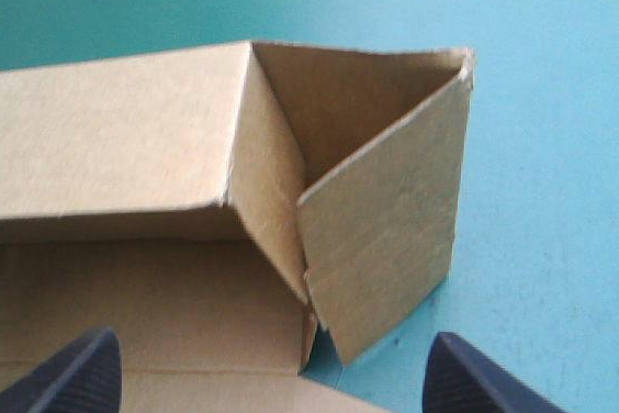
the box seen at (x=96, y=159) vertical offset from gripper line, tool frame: up: 0.4 cm
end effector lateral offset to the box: left: 9.2 cm
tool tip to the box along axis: 17.7 cm
